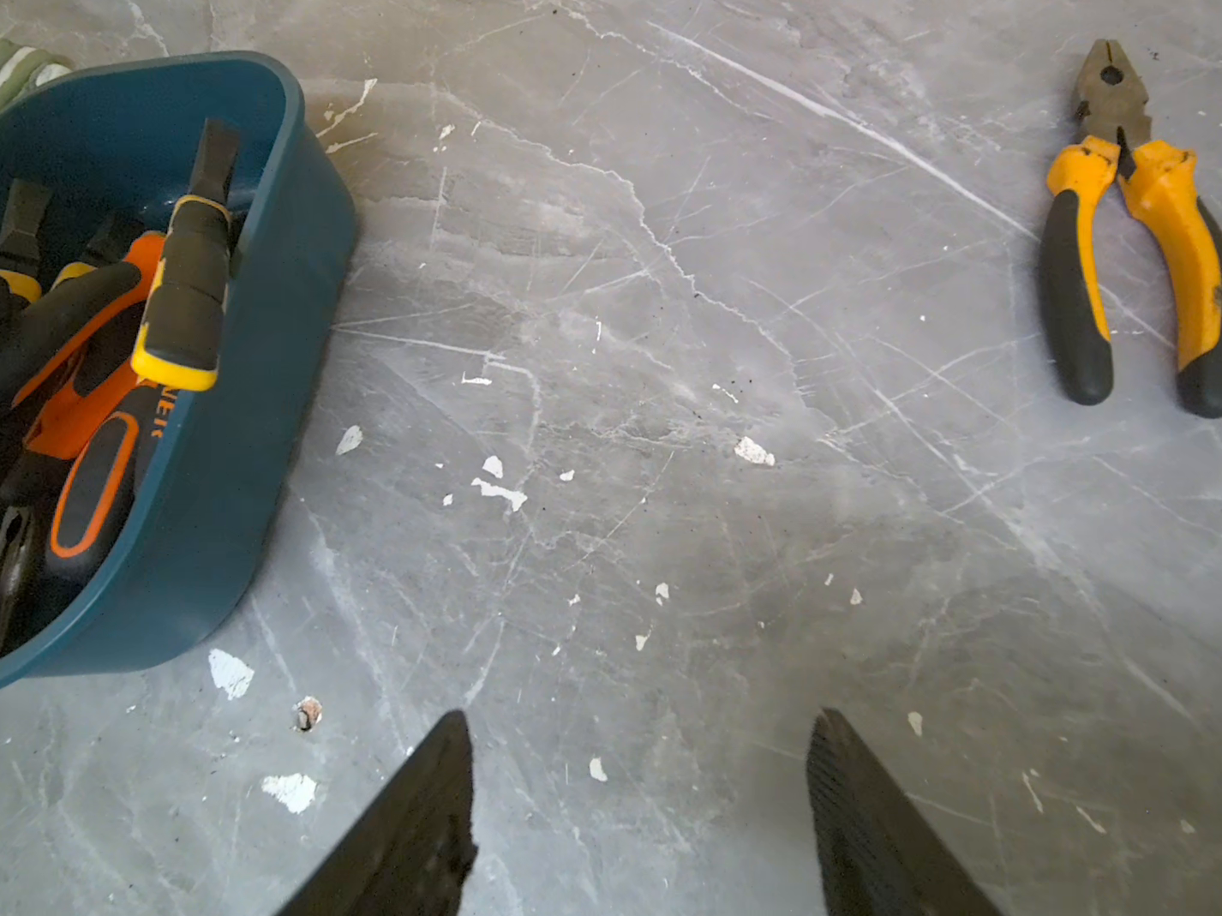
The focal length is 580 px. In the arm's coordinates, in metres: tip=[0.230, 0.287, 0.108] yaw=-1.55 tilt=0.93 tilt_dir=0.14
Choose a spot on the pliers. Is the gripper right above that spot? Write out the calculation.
Pliers: at (1116, 150)
Where the gripper would land: (680, 731)
Error right in the image ~ 0.180 m
Error up in the image ~ 0.192 m
Image right, in the arm's axes = (cos(yaw), sin(yaw)) = (cos(-1.55), sin(-1.55)) = (0.021, -1.000)
Image up, in the arm's axes = (-sin(yaw), cos(yaw)) = (1.000, 0.021)
Move = error right * image right + error up * image up = 0.180 * (0.021, -1.000) + 0.192 * (1.000, 0.021) = (0.196, -0.176) m
Target = tip + move = (0.230, 0.287) + (0.196, -0.176) = (0.426, 0.111) m
Distance to move = sqrt(0.196**2 + (-0.176)**2) = 0.263 m
Lined up (within 0.02 m)? 0.263 >= 0.02, so no
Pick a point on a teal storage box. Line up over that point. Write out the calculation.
Teal storage box: at (98, 136)
Where the gripper would land: (680, 731)
Error right in the image ~ -0.266 m
Error up in the image ~ 0.235 m
Image right, in the arm's axes = (cos(yaw), sin(yaw)) = (cos(-1.55), sin(-1.55)) = (0.021, -1.000)
Image up, in the arm's axes = (-sin(yaw), cos(yaw)) = (1.000, 0.021)
Move = error right * image right + error up * image up = -0.266 * (0.021, -1.000) + 0.235 * (1.000, 0.021) = (0.229, 0.271) m
Target = tip + move = (0.230, 0.287) + (0.229, 0.271) = (0.459, 0.558) m
Distance to move = sqrt(0.229**2 + 0.271**2) = 0.355 m
Lined up to begin with (within 0.02 m)? 0.355 >= 0.02, so no
